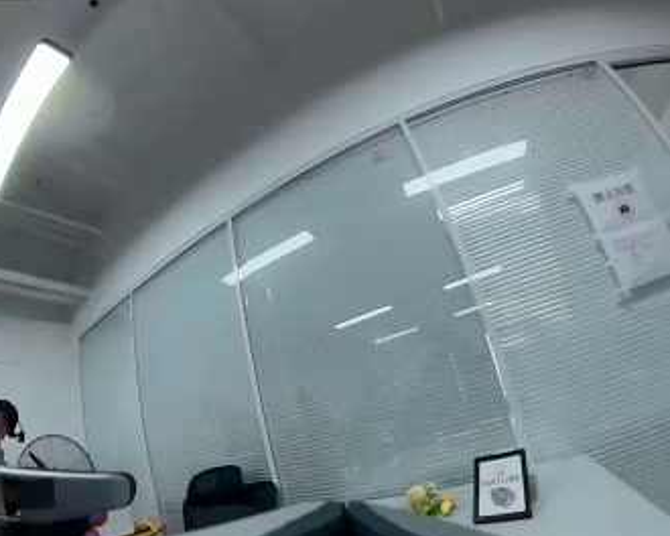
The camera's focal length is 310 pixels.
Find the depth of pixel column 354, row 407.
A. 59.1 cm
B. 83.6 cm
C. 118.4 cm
C. 118.4 cm
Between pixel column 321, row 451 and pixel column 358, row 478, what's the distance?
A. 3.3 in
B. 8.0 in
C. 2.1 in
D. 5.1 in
B. 8.0 in
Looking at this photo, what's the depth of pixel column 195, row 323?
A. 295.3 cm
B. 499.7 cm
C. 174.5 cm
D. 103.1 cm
C. 174.5 cm
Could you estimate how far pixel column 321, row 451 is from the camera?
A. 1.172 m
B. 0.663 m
A. 1.172 m
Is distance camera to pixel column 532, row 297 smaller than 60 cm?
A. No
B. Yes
A. No
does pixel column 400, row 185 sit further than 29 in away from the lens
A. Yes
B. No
A. Yes
